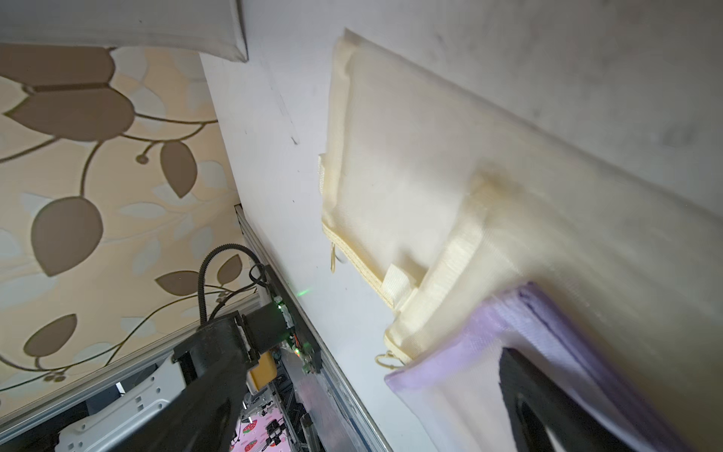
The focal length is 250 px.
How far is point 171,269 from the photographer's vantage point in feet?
2.020

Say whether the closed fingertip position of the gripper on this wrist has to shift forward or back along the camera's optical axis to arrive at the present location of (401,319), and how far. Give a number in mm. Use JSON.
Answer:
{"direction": "forward", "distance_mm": 60}

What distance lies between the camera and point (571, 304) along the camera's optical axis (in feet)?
0.254

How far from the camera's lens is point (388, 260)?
148 millimetres

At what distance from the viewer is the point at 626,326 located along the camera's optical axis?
0.068 m

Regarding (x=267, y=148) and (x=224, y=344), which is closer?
(x=267, y=148)

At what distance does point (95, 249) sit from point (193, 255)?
0.565ft

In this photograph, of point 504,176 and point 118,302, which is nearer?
point 504,176

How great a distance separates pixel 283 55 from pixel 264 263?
0.403 m

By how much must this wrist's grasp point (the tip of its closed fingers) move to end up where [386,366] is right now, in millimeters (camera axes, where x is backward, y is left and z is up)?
(-106, -15, -57)

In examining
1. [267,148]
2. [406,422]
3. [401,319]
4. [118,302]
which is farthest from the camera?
[118,302]

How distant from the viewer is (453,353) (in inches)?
4.90

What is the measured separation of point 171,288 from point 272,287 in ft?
1.182

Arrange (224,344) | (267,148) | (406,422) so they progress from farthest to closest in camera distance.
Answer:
1. (224,344)
2. (267,148)
3. (406,422)

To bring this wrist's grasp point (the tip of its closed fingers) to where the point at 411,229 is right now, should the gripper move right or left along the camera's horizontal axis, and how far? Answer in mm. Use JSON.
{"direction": "right", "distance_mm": 21}

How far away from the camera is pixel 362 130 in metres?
0.126

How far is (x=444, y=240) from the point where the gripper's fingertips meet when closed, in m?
0.056

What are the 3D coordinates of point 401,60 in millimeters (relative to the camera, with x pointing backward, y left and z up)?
(-95, -13, 57)

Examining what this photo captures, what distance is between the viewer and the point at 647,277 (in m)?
0.061

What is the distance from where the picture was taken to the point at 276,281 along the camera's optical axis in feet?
1.487

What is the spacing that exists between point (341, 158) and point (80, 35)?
0.202 meters

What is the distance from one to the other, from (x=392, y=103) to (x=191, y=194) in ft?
2.032

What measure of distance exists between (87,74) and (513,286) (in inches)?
24.72

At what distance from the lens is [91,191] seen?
459 millimetres

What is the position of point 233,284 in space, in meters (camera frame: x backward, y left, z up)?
(-0.752, 0.399, -0.176)

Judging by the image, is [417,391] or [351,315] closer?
[417,391]

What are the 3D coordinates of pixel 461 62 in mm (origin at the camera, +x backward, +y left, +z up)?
(-79, -29, 46)
